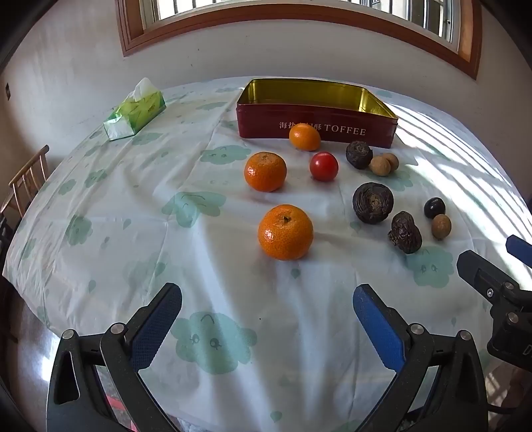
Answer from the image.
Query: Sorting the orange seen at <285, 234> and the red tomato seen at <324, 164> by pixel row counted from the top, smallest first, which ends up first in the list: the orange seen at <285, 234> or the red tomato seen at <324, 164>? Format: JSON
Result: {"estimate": "the red tomato"}
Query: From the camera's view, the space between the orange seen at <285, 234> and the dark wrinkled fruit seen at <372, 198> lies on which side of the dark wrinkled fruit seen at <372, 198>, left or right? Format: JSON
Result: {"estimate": "left"}
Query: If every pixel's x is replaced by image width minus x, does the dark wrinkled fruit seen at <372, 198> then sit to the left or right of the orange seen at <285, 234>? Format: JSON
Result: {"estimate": "left"}
